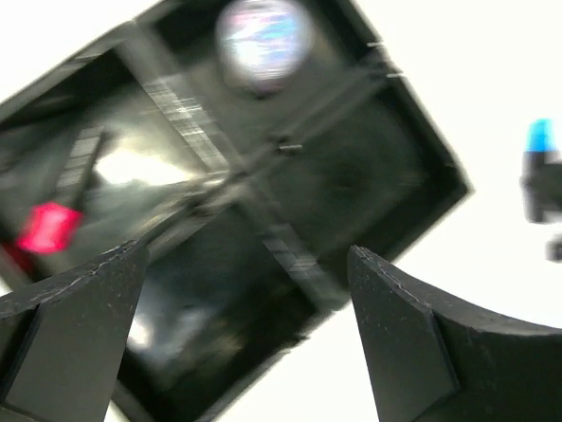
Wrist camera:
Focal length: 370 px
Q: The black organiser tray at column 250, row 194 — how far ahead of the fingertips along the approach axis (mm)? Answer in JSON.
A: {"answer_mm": 82}
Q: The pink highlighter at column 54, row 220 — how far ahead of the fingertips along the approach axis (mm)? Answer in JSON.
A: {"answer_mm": 88}
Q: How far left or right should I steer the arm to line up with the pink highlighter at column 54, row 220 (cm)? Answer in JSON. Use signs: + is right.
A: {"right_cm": -14.9}
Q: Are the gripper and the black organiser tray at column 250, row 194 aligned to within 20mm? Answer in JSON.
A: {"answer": false}
